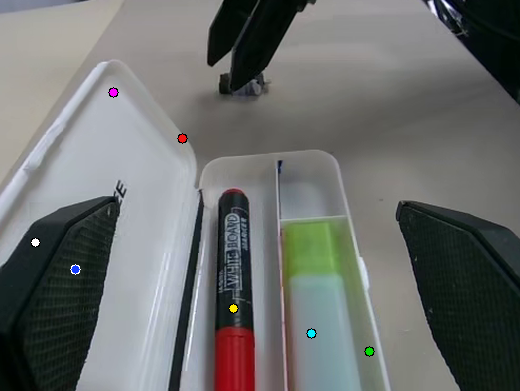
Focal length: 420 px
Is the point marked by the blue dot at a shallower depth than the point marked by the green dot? Yes.
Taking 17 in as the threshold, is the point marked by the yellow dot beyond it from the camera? No.
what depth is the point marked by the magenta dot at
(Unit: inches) 7.6 in.
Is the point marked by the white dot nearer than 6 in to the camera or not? Yes.
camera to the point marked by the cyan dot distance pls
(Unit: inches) 7.3 in.
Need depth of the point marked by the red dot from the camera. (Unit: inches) 9.8 in.
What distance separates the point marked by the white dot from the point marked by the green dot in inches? 5.8 in.
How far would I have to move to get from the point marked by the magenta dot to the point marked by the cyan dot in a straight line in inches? 5.7 in.
